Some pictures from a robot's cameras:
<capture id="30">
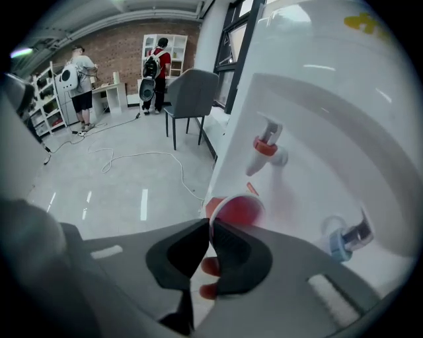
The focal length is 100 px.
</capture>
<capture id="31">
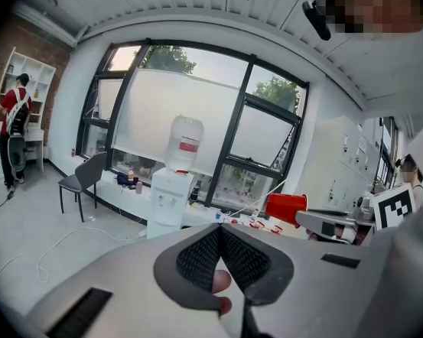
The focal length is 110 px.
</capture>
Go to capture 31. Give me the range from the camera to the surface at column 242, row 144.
149.1 cm from the camera.
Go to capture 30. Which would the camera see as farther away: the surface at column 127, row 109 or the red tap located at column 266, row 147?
My answer is the surface at column 127, row 109.
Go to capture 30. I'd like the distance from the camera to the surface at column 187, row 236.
Roughly 7.0 cm.
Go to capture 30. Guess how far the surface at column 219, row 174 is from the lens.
It's roughly 22.0 cm from the lens.
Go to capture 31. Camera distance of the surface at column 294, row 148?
Its depth is about 132.8 cm.
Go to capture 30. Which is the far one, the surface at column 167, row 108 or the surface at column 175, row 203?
The more distant is the surface at column 167, row 108.
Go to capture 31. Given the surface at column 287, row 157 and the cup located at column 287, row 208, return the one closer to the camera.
The cup located at column 287, row 208 is closest.
